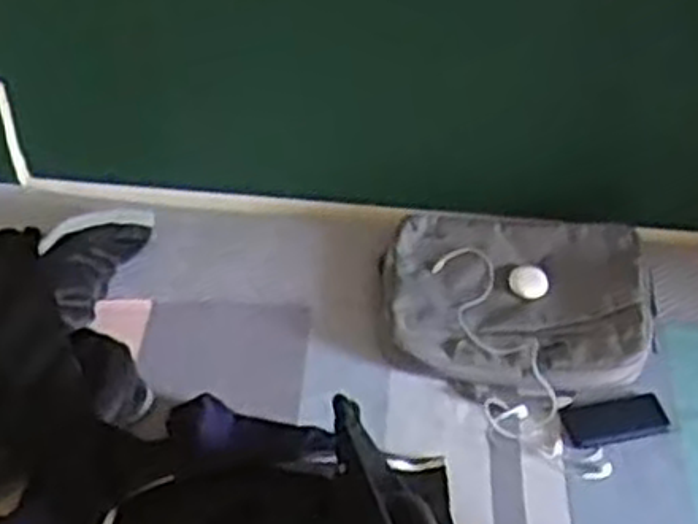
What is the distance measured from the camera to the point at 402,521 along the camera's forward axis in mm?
1103

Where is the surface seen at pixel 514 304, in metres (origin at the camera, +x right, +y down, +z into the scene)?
(0.276, 0.070, 1.806)

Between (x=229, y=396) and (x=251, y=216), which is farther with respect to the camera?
(x=251, y=216)

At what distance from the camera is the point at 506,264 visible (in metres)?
1.85

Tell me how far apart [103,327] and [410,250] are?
1.760ft

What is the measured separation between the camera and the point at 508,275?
6.005 feet

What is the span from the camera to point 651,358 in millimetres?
1708

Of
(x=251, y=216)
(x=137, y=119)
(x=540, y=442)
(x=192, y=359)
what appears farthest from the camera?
(x=137, y=119)

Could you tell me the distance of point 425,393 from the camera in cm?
165.1

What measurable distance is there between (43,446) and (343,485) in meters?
0.46

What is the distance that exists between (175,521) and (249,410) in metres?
0.43

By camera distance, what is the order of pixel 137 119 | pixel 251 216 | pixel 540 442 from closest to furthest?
pixel 540 442 → pixel 251 216 → pixel 137 119

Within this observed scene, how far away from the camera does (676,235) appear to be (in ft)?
6.16

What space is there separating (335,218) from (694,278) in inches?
24.86

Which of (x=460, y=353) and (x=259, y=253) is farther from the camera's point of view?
(x=259, y=253)

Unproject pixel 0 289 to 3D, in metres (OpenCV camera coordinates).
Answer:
(-0.489, 0.040, 1.569)

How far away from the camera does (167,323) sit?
1.76 metres

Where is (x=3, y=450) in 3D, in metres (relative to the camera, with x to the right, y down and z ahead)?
(-0.439, 0.240, 1.415)

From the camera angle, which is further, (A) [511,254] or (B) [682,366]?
(A) [511,254]

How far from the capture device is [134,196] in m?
1.98

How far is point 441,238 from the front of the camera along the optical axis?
1.93m

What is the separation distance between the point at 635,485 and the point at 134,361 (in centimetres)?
76.0

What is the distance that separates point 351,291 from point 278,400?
230 millimetres
